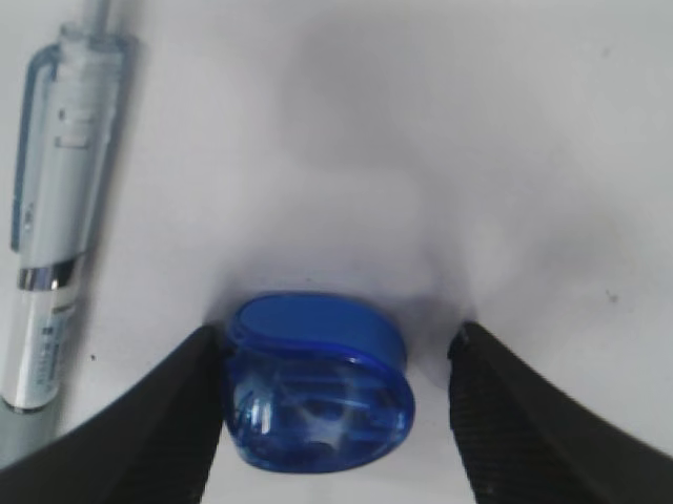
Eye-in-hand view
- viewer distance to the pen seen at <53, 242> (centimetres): 9.8
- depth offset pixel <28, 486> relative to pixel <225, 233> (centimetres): -4.5
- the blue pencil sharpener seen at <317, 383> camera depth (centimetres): 9.9
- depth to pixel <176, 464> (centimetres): 8.8
